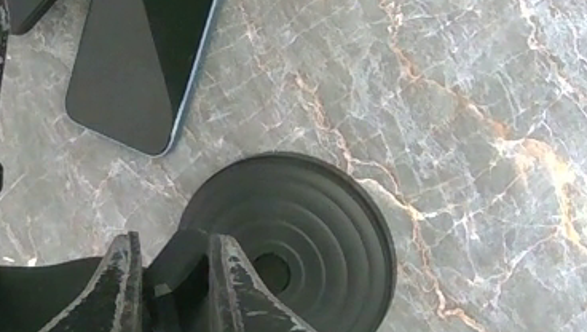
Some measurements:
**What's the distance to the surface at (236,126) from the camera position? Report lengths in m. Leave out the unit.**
0.35

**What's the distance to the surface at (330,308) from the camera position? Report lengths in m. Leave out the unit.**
0.34

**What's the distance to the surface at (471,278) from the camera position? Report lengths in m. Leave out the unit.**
0.34

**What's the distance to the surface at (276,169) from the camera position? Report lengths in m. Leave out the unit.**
0.35

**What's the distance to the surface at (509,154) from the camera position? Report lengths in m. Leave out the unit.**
0.32

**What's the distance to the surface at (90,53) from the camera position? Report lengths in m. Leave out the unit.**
0.36

